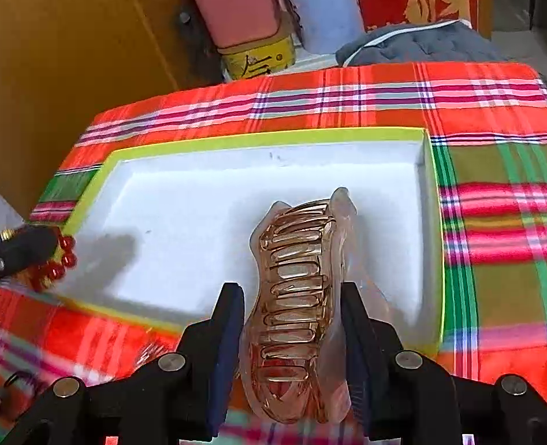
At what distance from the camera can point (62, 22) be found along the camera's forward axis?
55.6 centimetres

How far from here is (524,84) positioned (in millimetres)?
266

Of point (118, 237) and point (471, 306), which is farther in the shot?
point (118, 237)

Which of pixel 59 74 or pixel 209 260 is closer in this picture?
pixel 209 260

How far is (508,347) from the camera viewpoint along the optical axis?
0.15 metres

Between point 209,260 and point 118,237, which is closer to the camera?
point 209,260

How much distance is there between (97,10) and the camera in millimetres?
551

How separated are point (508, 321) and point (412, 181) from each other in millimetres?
119

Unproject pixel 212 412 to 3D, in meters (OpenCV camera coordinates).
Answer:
(-0.013, 0.040, 0.067)

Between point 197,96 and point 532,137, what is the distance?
35.8 centimetres

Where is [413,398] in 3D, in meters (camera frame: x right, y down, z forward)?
(0.028, 0.037, 0.063)

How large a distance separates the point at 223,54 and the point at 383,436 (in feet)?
3.18

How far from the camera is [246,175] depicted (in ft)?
0.94

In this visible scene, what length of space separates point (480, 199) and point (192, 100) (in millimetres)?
327

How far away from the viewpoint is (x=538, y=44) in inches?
43.86

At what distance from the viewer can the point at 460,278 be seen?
7.45 inches

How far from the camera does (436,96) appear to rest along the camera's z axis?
0.958 feet
